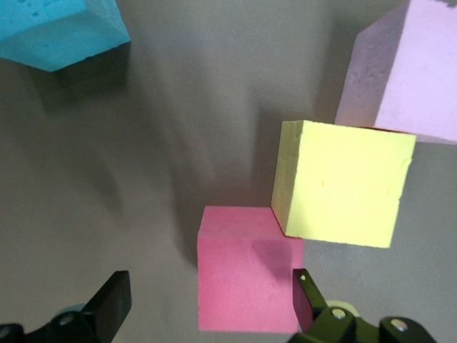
How much do the fingers need to go left or right to get in line with the red block located at (246, 271)? No need to be exact. Say it as you would aloud.
Twenty millimetres right.
How far laterally do the gripper fingers have to travel to be aligned with the loose yellow block located at (343, 182)? No need to be exact. Say it as you would aloud.
Seventy millimetres right.
